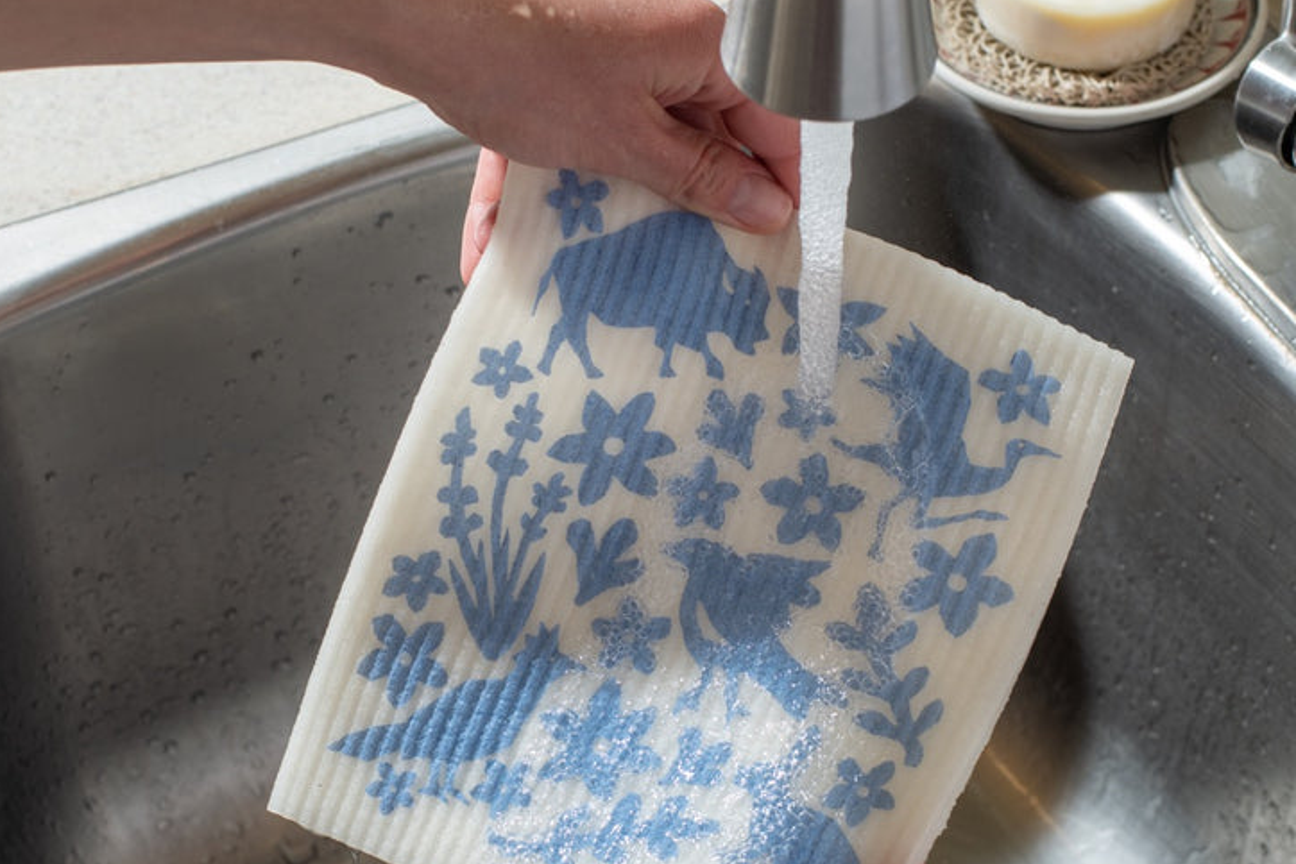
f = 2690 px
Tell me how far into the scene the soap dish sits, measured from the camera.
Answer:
85.4 cm
